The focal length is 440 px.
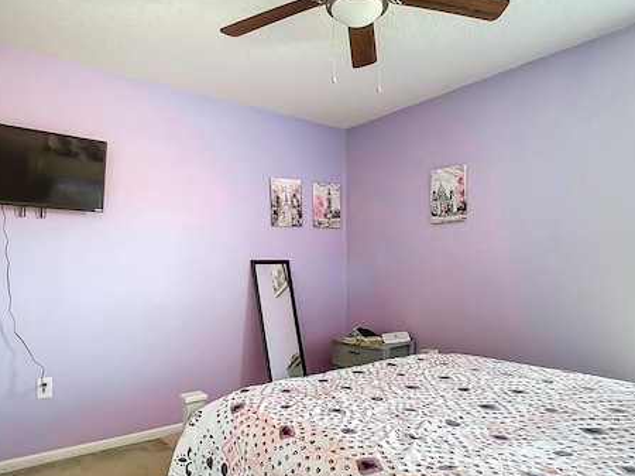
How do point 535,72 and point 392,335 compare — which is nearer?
point 535,72

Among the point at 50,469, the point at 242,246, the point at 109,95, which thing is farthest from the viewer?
the point at 242,246

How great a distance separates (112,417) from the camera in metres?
2.90

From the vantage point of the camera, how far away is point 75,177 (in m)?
2.77

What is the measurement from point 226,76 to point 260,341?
2014mm

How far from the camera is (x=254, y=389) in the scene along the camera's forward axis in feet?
5.71

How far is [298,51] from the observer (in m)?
2.69

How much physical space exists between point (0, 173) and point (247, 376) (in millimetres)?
2149

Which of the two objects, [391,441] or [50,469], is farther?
[50,469]

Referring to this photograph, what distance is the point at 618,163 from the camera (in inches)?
94.4

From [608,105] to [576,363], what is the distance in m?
1.49

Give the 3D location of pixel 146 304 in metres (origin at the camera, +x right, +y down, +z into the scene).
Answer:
(-1.20, 0.47, 3.08)

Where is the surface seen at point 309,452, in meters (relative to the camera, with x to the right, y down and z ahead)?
(-0.02, 0.60, 1.19)

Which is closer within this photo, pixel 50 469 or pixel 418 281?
pixel 50 469

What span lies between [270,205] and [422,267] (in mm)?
1363

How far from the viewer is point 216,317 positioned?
11.1 feet

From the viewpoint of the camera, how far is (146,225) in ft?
10.2

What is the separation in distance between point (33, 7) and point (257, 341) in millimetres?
2537

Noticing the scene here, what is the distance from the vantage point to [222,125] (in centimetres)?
349

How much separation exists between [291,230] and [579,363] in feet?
7.76

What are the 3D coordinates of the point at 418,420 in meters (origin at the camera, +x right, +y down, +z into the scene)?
(0.34, 0.61, 1.42)

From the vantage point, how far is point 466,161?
3.19m

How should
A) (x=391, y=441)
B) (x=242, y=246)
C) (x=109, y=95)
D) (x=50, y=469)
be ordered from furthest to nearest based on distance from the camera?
(x=242, y=246)
(x=109, y=95)
(x=50, y=469)
(x=391, y=441)
